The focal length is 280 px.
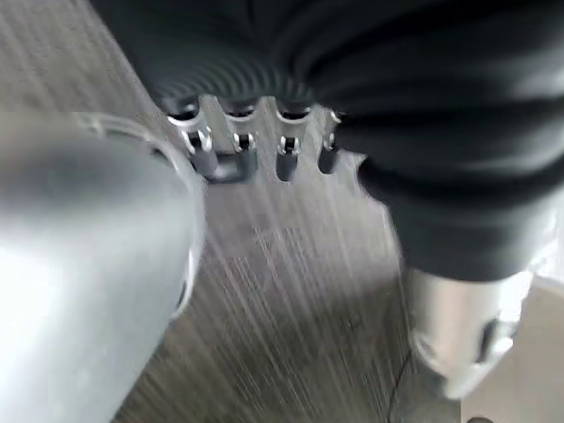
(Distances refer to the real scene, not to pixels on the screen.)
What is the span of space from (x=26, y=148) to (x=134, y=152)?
1.92 inches

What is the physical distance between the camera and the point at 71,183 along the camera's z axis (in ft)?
0.327

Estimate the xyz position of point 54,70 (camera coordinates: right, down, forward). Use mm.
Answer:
(-383, -237, 499)

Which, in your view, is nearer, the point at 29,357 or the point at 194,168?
the point at 29,357

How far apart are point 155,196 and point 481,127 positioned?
0.130 metres

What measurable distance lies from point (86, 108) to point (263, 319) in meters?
0.643

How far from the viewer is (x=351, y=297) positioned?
35.28 inches

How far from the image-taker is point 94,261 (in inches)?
3.75

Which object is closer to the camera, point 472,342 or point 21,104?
point 472,342

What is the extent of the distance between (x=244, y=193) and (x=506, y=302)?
2.073 ft

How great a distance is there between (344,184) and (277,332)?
482 millimetres

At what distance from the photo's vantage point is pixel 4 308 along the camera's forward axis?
0.070m

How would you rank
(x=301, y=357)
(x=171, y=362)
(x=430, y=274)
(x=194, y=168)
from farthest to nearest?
(x=301, y=357)
(x=171, y=362)
(x=194, y=168)
(x=430, y=274)

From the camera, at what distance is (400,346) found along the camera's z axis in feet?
3.486

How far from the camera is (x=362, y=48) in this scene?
46mm

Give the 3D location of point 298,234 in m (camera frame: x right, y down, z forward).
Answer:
(0.044, 0.062, 0.758)

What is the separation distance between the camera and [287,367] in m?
0.891

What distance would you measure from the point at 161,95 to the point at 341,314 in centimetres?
92.1

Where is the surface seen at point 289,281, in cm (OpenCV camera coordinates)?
(2.1, 20.1, 79.5)

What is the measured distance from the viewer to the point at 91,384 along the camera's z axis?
95 mm

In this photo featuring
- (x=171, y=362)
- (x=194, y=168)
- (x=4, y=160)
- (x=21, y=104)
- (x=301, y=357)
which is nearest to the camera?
(x=4, y=160)

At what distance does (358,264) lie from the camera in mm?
863

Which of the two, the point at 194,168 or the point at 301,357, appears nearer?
the point at 194,168
